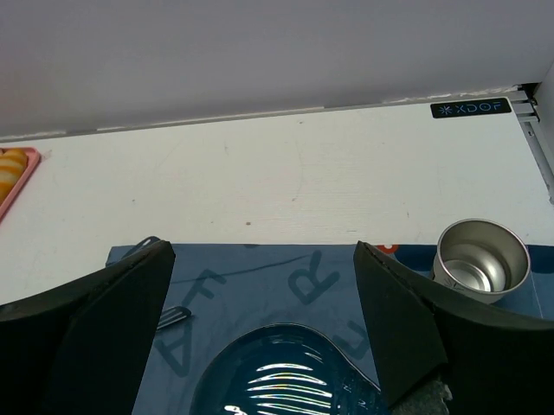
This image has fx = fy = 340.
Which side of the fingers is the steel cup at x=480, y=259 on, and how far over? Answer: Just about 228mm to the right.
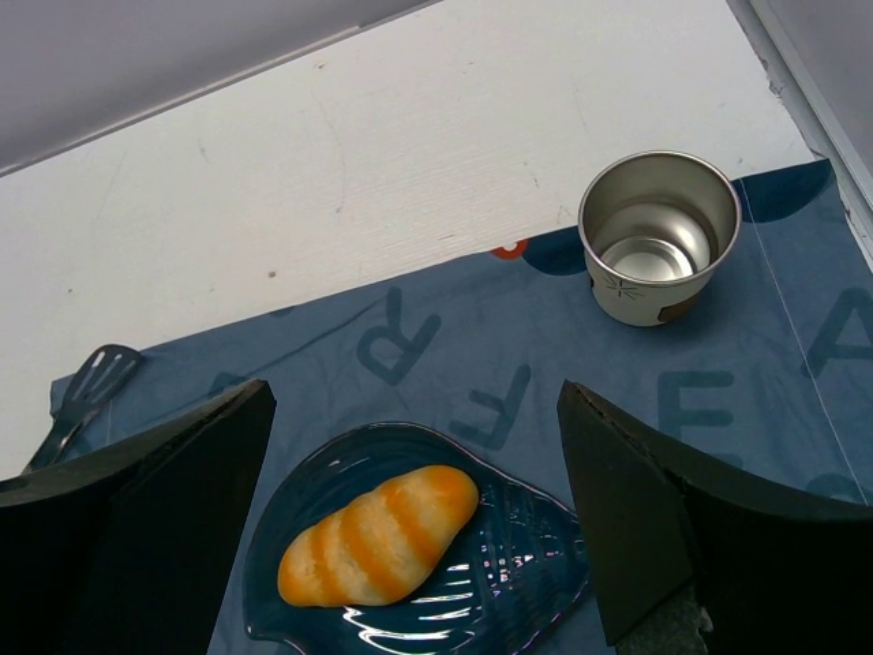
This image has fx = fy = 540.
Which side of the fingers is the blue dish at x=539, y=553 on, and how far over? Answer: Just about 63mm to the right.
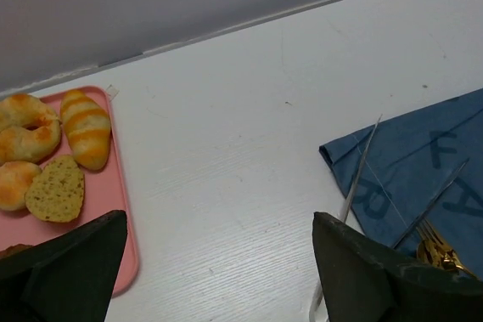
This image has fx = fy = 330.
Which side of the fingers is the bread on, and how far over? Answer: Just about 183mm to the left.
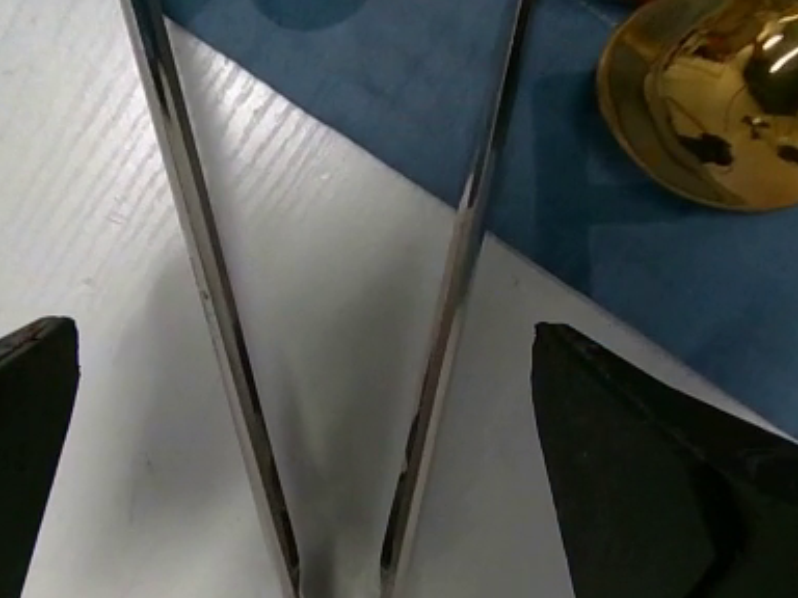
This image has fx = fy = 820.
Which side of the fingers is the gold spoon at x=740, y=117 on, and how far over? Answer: Just about 79mm to the right.
